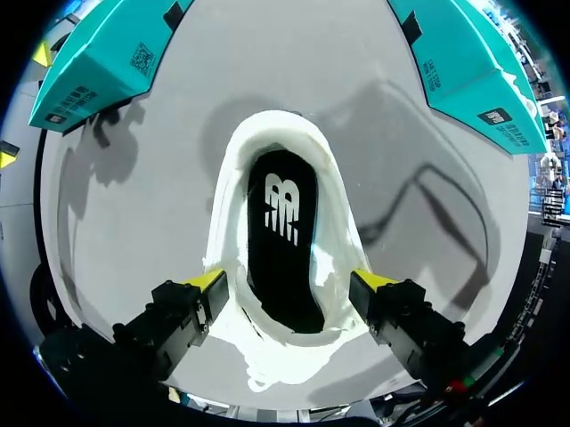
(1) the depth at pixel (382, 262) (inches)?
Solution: 8.0
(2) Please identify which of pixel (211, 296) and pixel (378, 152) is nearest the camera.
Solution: pixel (211, 296)
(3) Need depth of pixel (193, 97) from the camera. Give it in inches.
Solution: 7.2
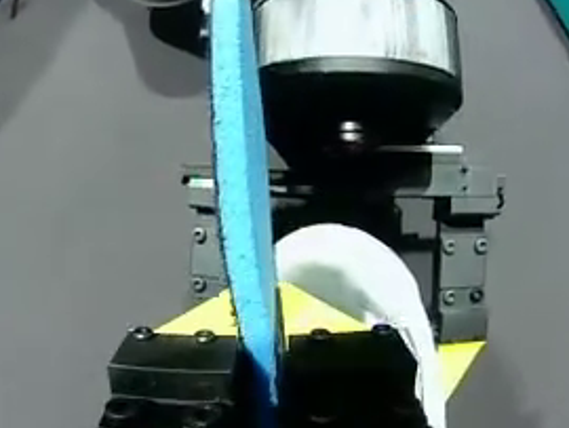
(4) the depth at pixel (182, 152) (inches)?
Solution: 11.5
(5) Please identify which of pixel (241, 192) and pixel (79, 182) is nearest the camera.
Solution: pixel (241, 192)
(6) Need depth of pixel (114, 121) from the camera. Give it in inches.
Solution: 12.4
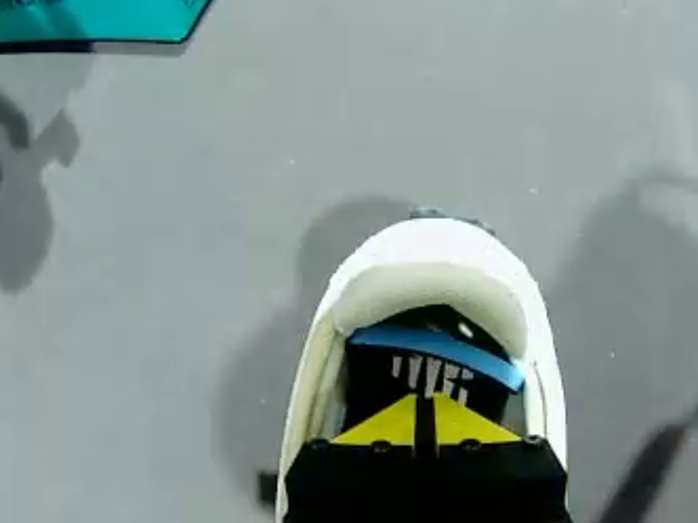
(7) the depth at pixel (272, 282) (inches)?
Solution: 8.4
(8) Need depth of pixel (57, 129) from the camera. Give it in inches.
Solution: 9.9
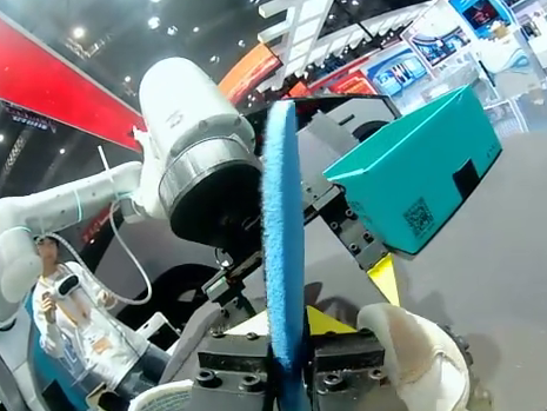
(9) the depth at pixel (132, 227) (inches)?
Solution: 98.7
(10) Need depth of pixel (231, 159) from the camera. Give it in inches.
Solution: 5.5
